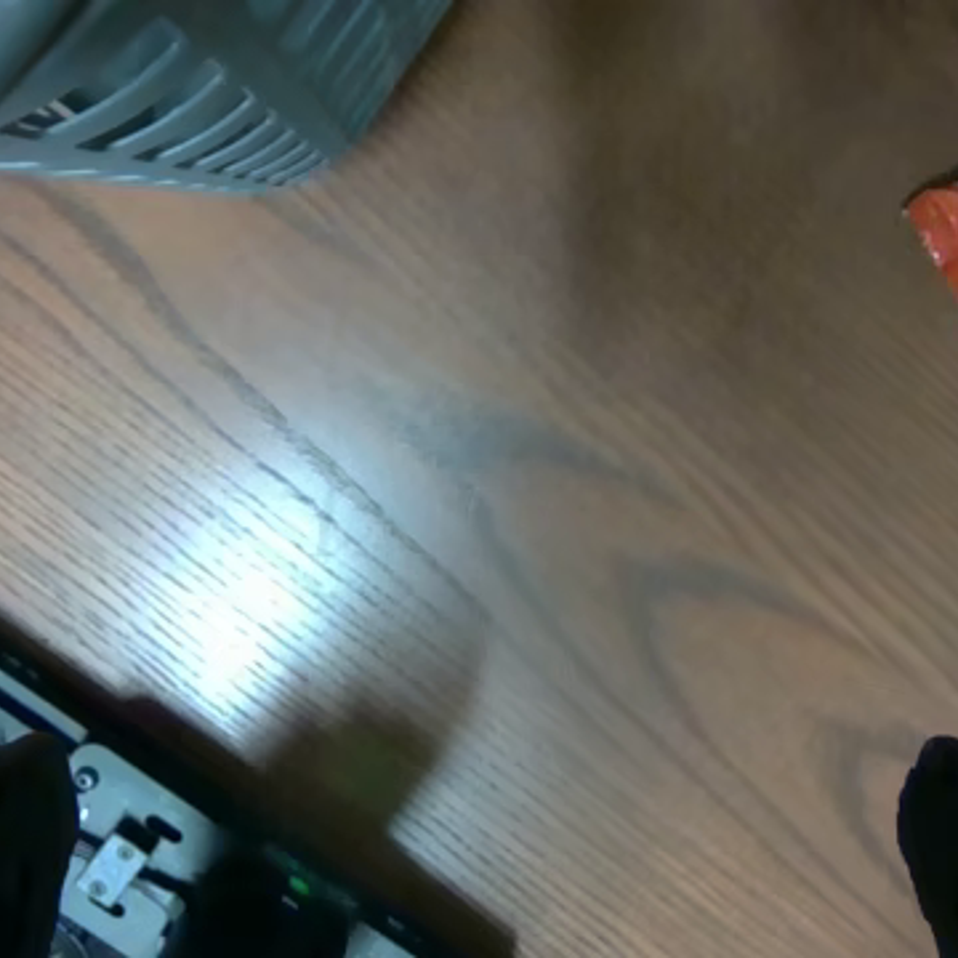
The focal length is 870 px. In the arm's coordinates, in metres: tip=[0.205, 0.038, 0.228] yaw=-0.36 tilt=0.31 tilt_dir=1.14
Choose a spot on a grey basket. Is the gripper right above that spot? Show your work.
Grey basket: pixel (198, 94)
Where the gripper would land: (471, 478)
Error right in the image ~ -0.046 m
Error up in the image ~ 0.091 m
Image right, in the arm's axes = (cos(yaw), sin(yaw)) = (cos(-0.36), sin(-0.36)) = (0.936, -0.352)
Image up, in the arm's axes = (-sin(yaw), cos(yaw)) = (0.352, 0.936)
Move = error right * image right + error up * image up = -0.046 * (0.936, -0.352) + 0.091 * (0.352, 0.936) = (-0.011, 0.101) m
Goal = tip + move = (0.205, 0.038) + (-0.011, 0.101) = (0.194, 0.139) m
Length of the move = sqrt((-0.011)**2 + 0.101**2) = 0.102 m
Lined up (within 0.02 m)? 0.102 >= 0.02, so no
